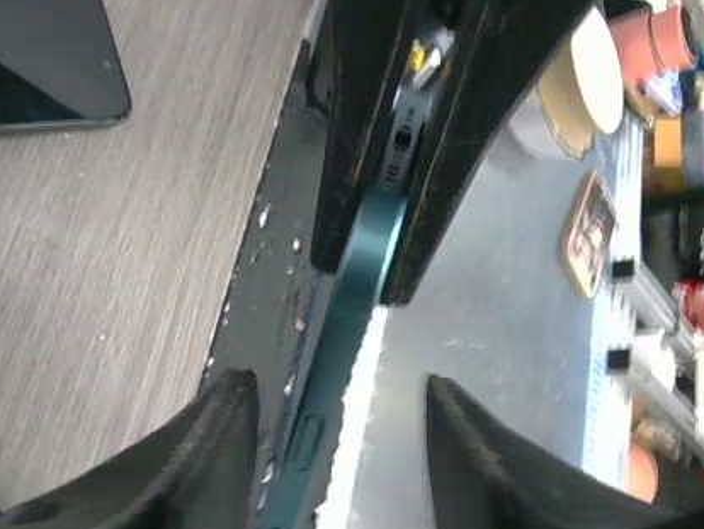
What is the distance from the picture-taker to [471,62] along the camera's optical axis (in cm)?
9.8

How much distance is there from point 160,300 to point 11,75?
118 mm

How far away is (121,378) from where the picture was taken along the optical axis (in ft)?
1.009

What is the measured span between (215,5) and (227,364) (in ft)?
0.667

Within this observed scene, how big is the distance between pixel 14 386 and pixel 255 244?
15.3 centimetres

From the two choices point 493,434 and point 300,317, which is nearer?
point 493,434

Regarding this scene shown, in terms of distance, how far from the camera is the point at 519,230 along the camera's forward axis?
2.071 ft

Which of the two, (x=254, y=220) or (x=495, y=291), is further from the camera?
(x=495, y=291)

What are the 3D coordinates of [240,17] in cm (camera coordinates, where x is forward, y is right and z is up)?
(40.0, -6.6, 14.5)

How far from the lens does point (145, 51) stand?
346 millimetres

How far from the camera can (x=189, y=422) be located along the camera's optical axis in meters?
0.107

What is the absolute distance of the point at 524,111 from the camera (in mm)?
617

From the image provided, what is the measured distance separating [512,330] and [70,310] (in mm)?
403

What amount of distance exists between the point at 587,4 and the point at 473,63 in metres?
0.017

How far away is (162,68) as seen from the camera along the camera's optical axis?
35.2 centimetres

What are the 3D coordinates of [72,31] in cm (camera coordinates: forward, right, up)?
(30.8, -12.7, 10.6)

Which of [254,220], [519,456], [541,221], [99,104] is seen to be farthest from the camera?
[541,221]

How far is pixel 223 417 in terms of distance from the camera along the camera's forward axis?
0.116 metres

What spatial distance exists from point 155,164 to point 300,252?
10.5 centimetres

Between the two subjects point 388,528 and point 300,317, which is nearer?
point 300,317

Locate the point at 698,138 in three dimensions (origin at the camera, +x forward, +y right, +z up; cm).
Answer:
(313.6, 162.1, 58.7)

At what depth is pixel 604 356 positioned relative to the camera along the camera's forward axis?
2.445ft

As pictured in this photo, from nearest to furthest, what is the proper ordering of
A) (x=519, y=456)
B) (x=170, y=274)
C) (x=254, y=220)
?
(x=519, y=456)
(x=170, y=274)
(x=254, y=220)
